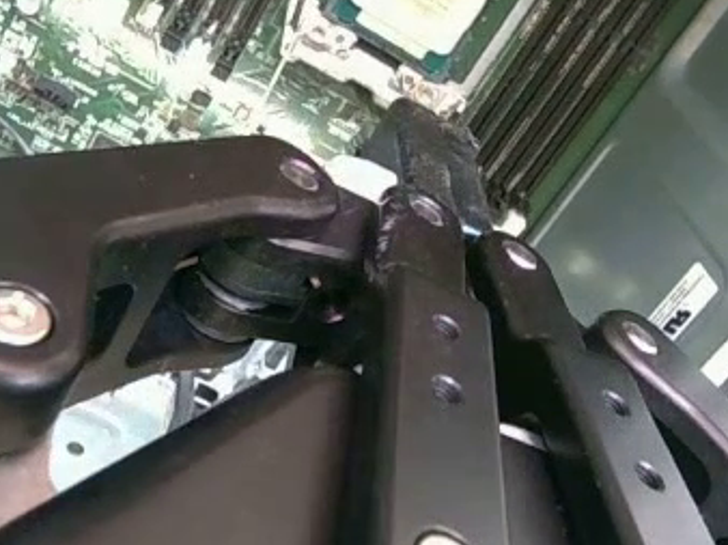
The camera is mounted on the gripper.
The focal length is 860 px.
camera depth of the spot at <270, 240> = 10.4 centimeters.
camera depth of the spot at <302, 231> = 10.7 centimeters.
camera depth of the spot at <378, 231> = 11.5 centimeters.
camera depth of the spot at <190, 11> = 30.2 centimeters.
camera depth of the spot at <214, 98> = 32.6 centimeters.
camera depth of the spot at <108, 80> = 32.4 centimeters.
